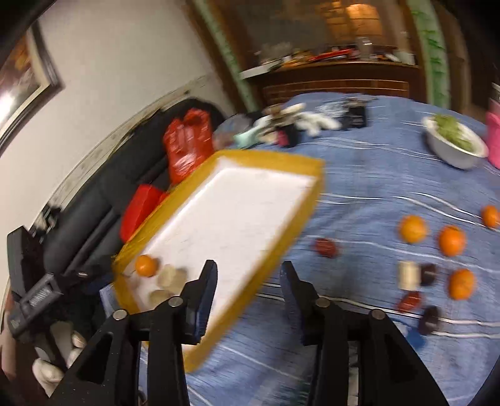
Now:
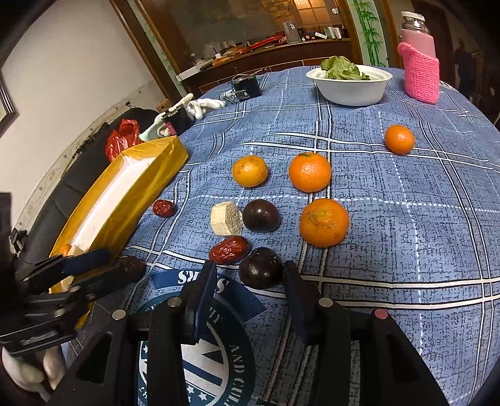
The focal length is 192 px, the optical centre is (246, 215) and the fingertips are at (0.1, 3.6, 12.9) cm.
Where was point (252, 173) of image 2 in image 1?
[420, 234]
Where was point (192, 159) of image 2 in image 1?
[330, 188]
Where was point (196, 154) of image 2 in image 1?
[334, 183]
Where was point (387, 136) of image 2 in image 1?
[485, 213]
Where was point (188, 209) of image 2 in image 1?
[358, 254]
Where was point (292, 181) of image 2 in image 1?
[439, 245]
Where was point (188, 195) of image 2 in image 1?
[351, 238]
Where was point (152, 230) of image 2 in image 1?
[310, 270]
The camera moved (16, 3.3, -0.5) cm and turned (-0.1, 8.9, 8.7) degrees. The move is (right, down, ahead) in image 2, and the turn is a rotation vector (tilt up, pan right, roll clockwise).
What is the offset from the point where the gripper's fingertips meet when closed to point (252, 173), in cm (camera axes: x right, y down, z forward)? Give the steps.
In image 1: (420, 234)
Lens distortion: too large to triangulate
Depth by eye ≈ 17.3 cm
Right of the camera = (x − centre x) × depth ÷ focal length = (252 − 246) × 17.3 ÷ 192 = 0.5 cm
Down from the camera = (y − centre y) × depth ÷ focal length = (173 − 215) × 17.3 ÷ 192 = -3.8 cm
From the fingertips = (right, down, depth) − fingertips = (0.5, -3.8, 17.3) − (0.1, 3.6, 12.9) = (0.4, -7.4, 4.4) cm
Would closing now pinch that exact spot? no
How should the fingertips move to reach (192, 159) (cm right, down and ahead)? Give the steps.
In image 1: (330, 188)
Lens distortion: too large to triangulate
Depth by eye ≈ 28.2 cm
Right of the camera ≈ -8.4 cm
Down from the camera ≈ -8.8 cm
From the fingertips = (right, down, depth) − fingertips = (-8.4, -8.8, 28.2) − (0.1, 3.6, 12.9) = (-8.5, -12.4, 15.3) cm
Would closing now pinch that exact spot? no
